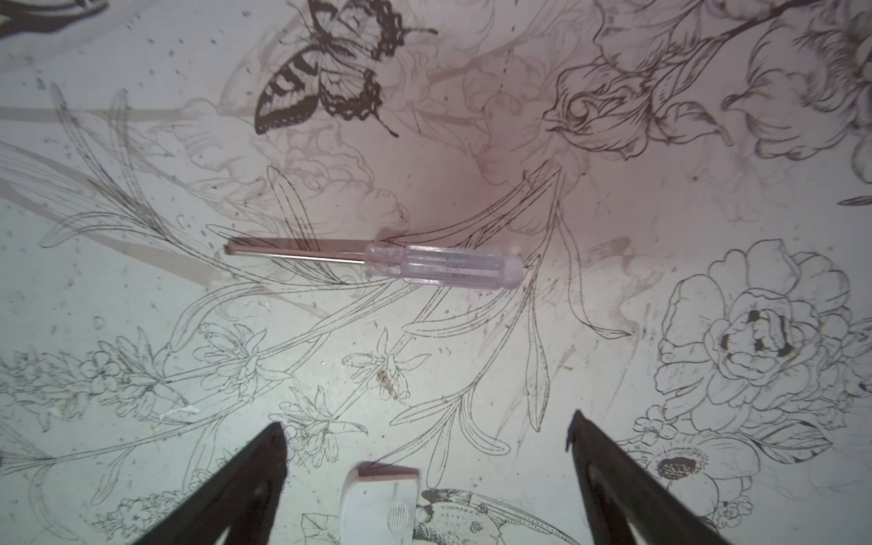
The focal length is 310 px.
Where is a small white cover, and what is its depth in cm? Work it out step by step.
Position in the image: (379, 500)
Edge pixels: (340, 502), (416, 505)
Span in the image = √((416 − 340)² + (505 − 502)²) = 76 px
Actual span ≈ 4.3 cm
Depth = focal length × actual span ÷ span in the image = 310 × 4.3 ÷ 76 = 17.5 cm
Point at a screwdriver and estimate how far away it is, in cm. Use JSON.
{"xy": [414, 261], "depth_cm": 15.7}
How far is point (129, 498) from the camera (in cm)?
17.8
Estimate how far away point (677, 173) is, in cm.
15.2
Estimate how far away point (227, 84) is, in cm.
14.1
